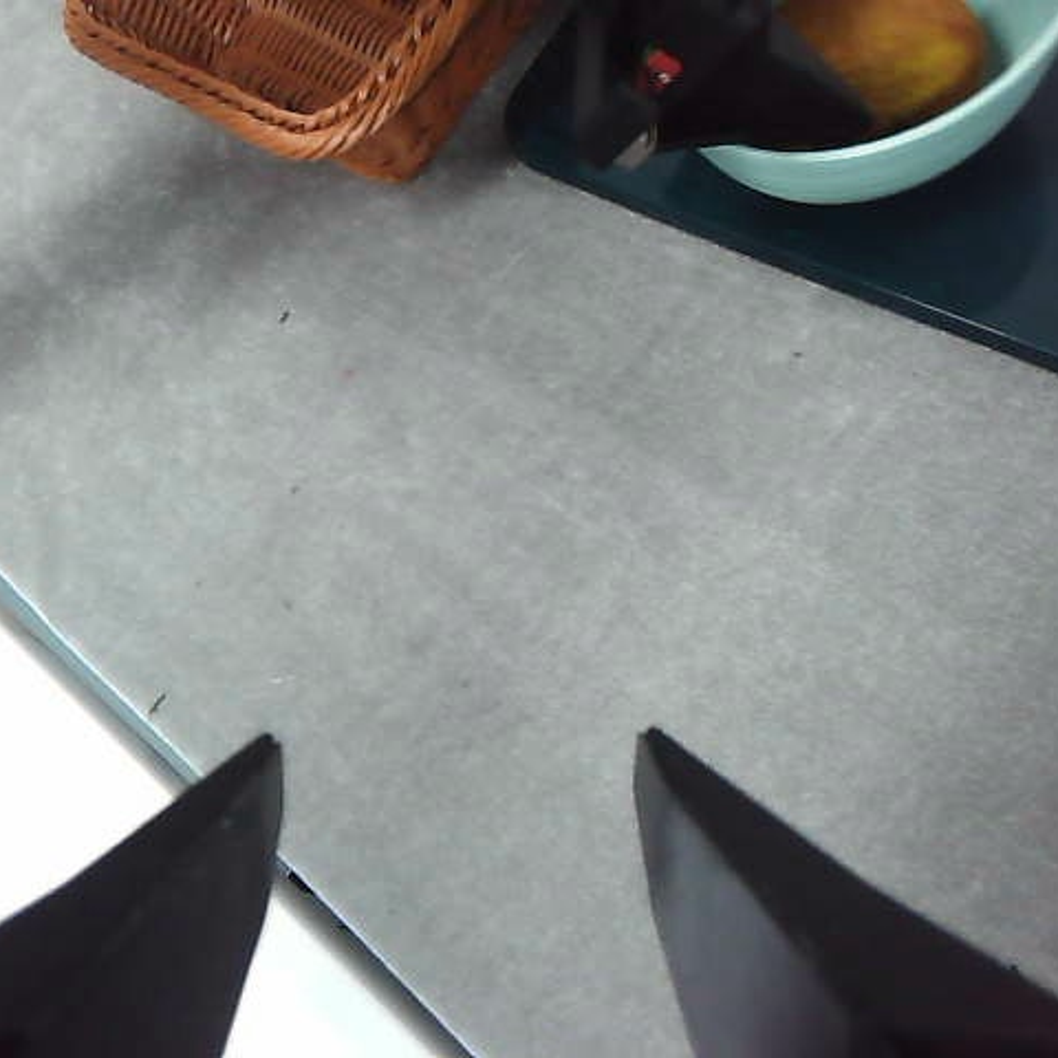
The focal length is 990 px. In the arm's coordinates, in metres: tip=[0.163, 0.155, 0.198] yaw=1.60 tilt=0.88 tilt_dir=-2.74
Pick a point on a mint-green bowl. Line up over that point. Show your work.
Mint-green bowl: at (829, 177)
Where the gripper would land: (716, 885)
Error right in the image ≈ 0.059 m
Error up in the image ≈ 0.185 m
Image right, in the arm's axes = (cos(yaw), sin(yaw)) = (cos(1.60), sin(1.60)) = (-0.029, 1.000)
Image up, in the arm's axes = (-sin(yaw), cos(yaw)) = (-1.000, -0.029)
Move = error right * image right + error up * image up = 0.059 * (-0.029, 1.000) + 0.185 * (-1.000, -0.029) = (-0.187, 0.054) m
Target = tip + move = (0.163, 0.155) + (-0.187, 0.054) = (-0.024, 0.209) m
Length of the move = sqrt((-0.187)^2 + 0.054^2) = 0.195 m
Lined up already (within 0.02 m)? 0.195 >= 0.02, so no
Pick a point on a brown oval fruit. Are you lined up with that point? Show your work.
Brown oval fruit: at (909, 54)
Where the gripper would land: (716, 885)
Error right in the image ≈ 0.085 m
Error up in the image ≈ 0.216 m
Image right, in the arm's axes = (cos(yaw), sin(yaw)) = (cos(1.60), sin(1.60)) = (-0.029, 1.000)
Image up, in the arm's axes = (-sin(yaw), cos(yaw)) = (-1.000, -0.029)
Move = error right * image right + error up * image up = 0.085 * (-0.029, 1.000) + 0.216 * (-1.000, -0.029) = (-0.218, 0.079) m
Target = tip + move = (0.163, 0.155) + (-0.218, 0.079) = (-0.055, 0.234) m
Length of the move = sqrt((-0.218)^2 + 0.079^2) = 0.232 m
Lined up (within 0.02 m)? 0.232 >= 0.02, so no
